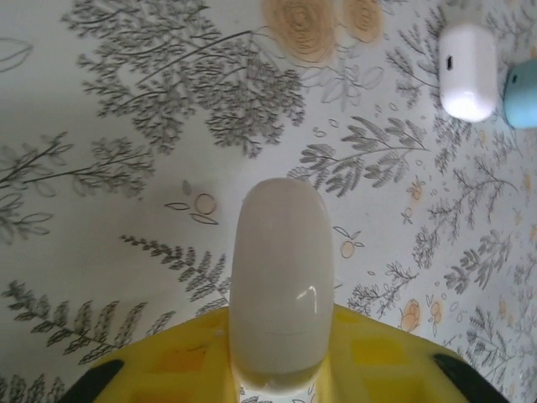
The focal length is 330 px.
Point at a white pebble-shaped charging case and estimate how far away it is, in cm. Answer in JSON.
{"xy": [283, 277], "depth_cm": 6.2}
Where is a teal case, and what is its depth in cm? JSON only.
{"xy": [524, 94], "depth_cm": 24.6}
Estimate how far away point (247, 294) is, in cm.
6.2
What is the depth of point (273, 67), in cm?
12.9
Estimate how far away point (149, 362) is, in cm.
6.1
